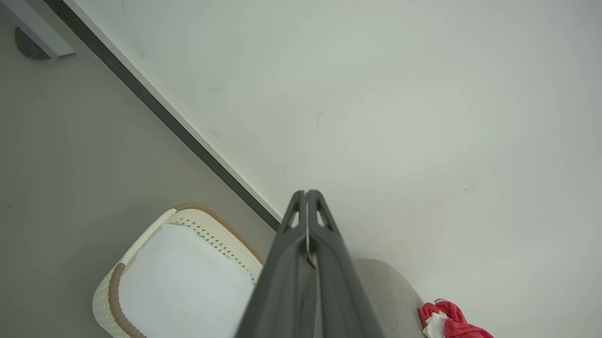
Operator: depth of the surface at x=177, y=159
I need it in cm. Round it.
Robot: 63 centimeters
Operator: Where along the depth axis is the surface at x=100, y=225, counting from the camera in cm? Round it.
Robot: 42 centimeters
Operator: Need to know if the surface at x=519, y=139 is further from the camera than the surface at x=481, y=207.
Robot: nope
